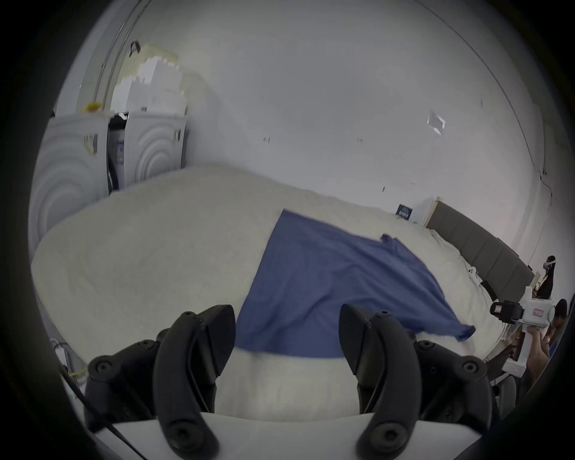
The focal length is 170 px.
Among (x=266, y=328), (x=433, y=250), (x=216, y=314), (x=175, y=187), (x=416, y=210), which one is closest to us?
(x=216, y=314)

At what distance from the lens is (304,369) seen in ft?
0.649

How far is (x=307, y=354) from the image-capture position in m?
0.218

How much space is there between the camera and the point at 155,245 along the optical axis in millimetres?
312

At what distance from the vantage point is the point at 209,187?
2.224 ft

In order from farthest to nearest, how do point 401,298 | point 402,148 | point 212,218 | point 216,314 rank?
point 402,148, point 212,218, point 401,298, point 216,314

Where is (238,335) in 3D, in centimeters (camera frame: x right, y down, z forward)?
(-7.4, 15.8, 21.7)

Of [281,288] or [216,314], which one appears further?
[281,288]

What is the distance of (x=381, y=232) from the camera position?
0.779 meters

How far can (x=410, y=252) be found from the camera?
0.641m

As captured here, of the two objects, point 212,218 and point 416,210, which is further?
point 416,210

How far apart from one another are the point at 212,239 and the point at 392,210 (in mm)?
1453

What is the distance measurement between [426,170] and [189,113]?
2.034 meters

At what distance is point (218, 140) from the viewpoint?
1082mm

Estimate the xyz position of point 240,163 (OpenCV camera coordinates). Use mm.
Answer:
(-352, -494, 1168)

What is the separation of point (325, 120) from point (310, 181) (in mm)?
467

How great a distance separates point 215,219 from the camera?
1.558ft

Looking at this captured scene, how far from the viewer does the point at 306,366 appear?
202 millimetres

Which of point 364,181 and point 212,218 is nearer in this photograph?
point 212,218

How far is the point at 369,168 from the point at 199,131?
1.338 metres

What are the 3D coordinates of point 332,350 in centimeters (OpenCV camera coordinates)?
(7.4, 19.9, 22.9)

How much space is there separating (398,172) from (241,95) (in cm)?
135.4

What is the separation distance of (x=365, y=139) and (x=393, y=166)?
0.327 metres
